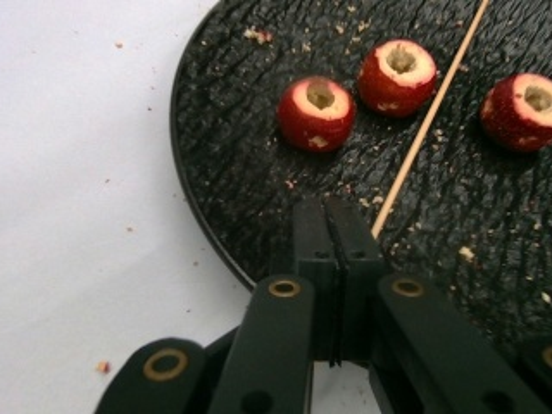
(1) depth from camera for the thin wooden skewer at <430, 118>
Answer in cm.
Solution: 16.2
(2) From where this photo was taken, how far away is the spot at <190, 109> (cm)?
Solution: 14.0
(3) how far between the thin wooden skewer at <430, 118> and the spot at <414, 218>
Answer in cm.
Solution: 5.1
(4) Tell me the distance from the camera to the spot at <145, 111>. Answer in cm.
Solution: 16.5
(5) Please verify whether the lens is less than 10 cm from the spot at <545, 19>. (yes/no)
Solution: no
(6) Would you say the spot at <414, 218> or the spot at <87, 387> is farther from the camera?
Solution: spot at <414, 218>
